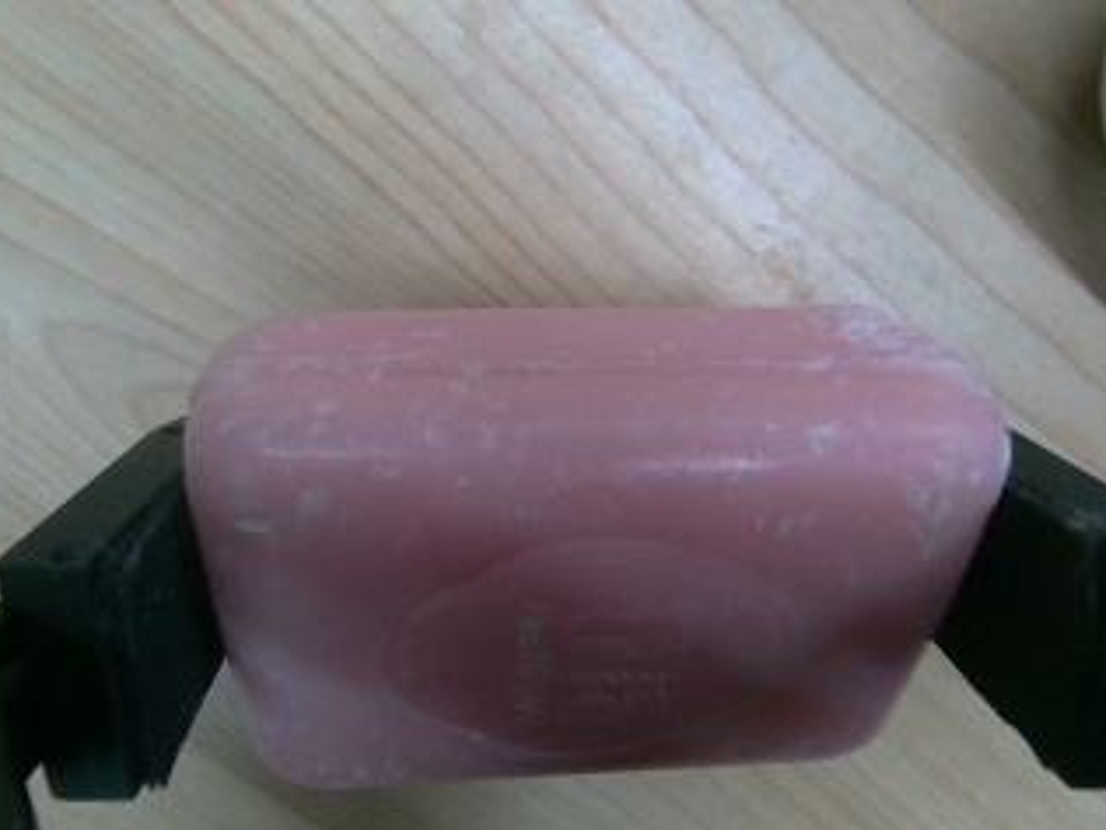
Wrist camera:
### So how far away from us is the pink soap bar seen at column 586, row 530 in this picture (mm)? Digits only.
63

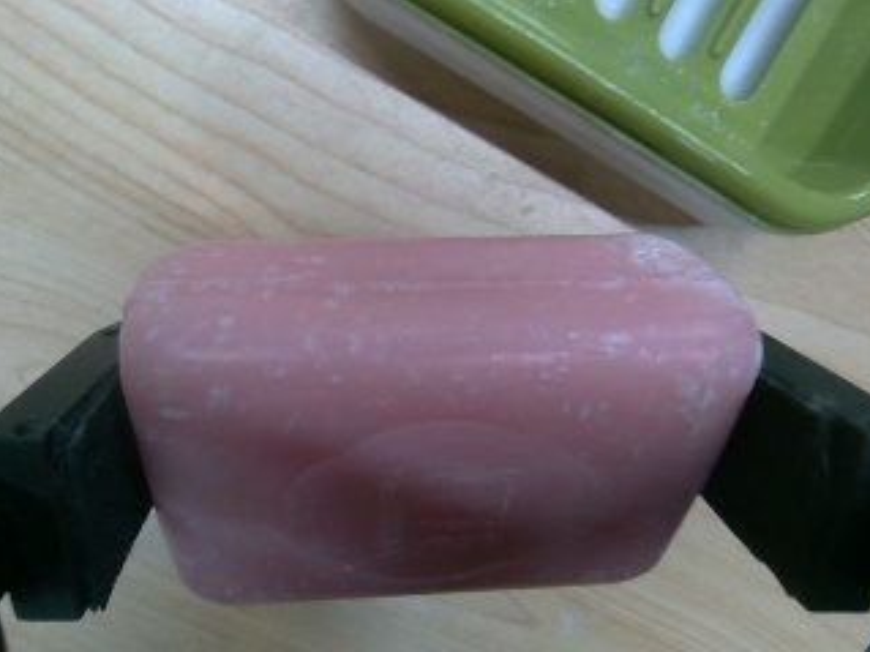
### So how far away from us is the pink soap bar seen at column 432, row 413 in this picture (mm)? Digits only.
63

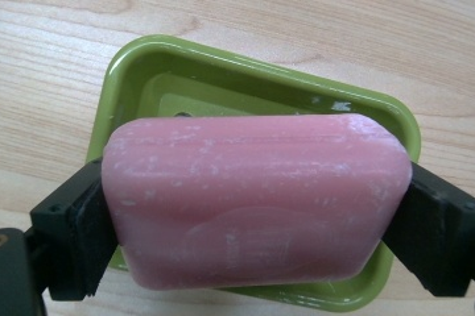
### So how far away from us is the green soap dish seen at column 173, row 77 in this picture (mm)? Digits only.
127

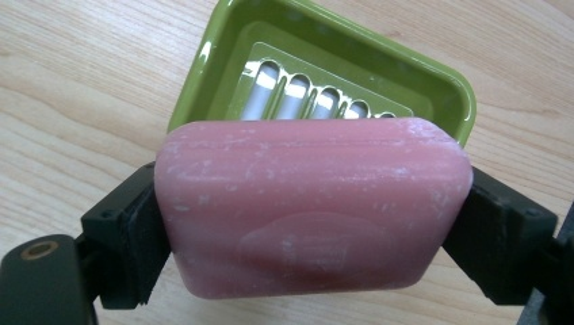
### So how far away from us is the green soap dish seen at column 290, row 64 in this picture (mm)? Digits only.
149

